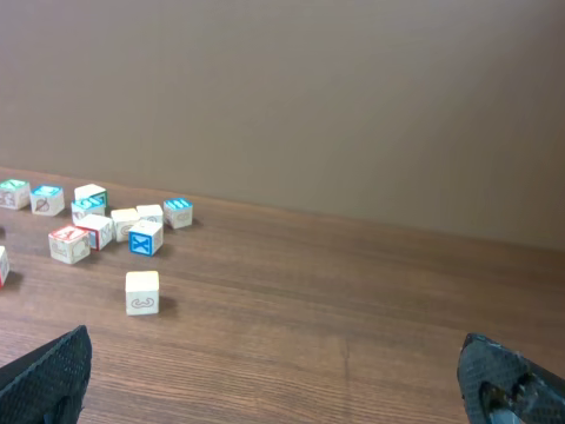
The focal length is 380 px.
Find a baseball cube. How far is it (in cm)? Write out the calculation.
Position in the image: (13, 189)
Edge pixels: (12, 179), (12, 209)
Apparent size = 209 - 179 = 30 px
True size ≈ 4.1 cm
Distance = focal length · true size / apparent size = 380 · 4.1 / 30 = 51.9 cm
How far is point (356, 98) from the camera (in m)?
0.567
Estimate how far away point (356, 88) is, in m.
0.561
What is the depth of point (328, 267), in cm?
49.6
